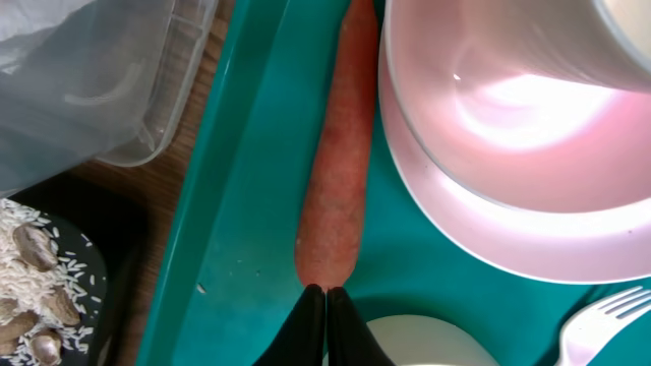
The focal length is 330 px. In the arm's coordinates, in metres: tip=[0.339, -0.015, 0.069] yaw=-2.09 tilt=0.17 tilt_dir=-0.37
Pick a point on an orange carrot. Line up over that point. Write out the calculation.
Orange carrot: at (336, 174)
Spot straight below the gripper: (327, 233)
Offset right in the picture ≈ 0.003 m
Offset up in the picture ≈ 0.025 m
Picture right, in the arm's axes = (cos(yaw), sin(yaw)) = (cos(-2.09), sin(-2.09)) = (-0.496, -0.868)
Picture up, in the arm's axes = (-sin(yaw), cos(yaw)) = (0.868, -0.496)
Move = offset right · picture right + offset up · picture up = 0.003 · (-0.496, -0.868) + 0.025 · (0.868, -0.496) = (0.020, -0.015) m
New position = tip + move = (0.339, -0.015) + (0.020, -0.015) = (0.359, -0.030) m
Length of the move = √(0.020² + (-0.015)²) = 0.025 m
Lined up already (within 0.02 m)? 0.025 ≥ 0.02, so no
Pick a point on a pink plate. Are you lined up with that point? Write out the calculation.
Pink plate: at (509, 234)
Spot straight below the gripper: (327, 233)
Offset right in the picture ≈ 0.085 m
Offset up in the picture ≈ -0.006 m
Picture right, in the arm's axes = (cos(yaw), sin(yaw)) = (cos(-2.09), sin(-2.09)) = (-0.496, -0.868)
Picture up, in the arm's axes = (-sin(yaw), cos(yaw)) = (0.868, -0.496)
Move = offset right · picture right + offset up · picture up = 0.085 · (-0.496, -0.868) + (-0.006) · (0.868, -0.496) = (-0.047, -0.071) m
New position = tip + move = (0.339, -0.015) + (-0.047, -0.071) = (0.292, -0.086) m
Length of the move = √((-0.047)² + (-0.071)²) = 0.085 m
Lined up (within 0.02 m)? 0.085 ≥ 0.02, so no
